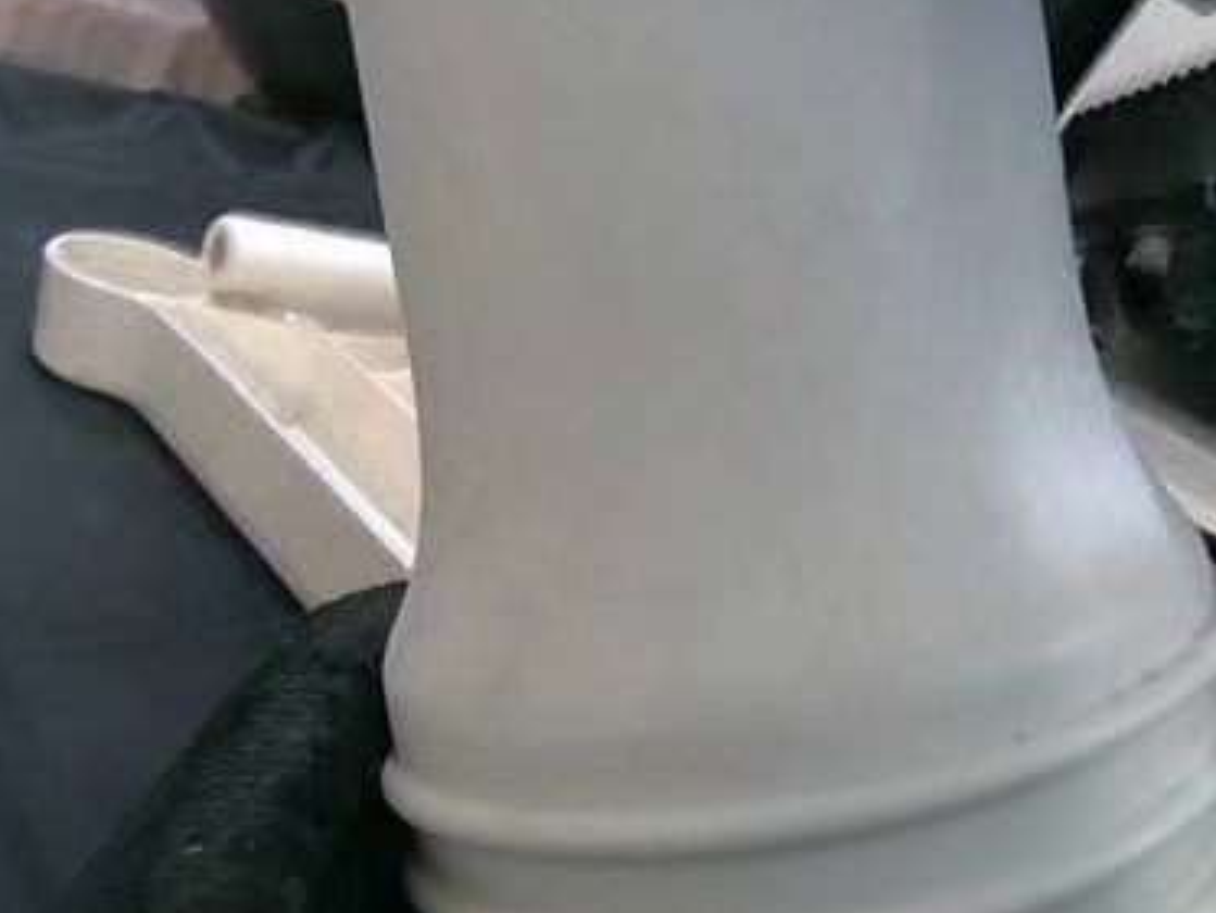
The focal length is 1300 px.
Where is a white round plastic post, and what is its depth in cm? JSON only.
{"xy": [823, 722], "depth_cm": 6.2}
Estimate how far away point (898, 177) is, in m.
0.064
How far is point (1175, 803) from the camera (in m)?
0.063
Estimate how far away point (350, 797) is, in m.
0.069
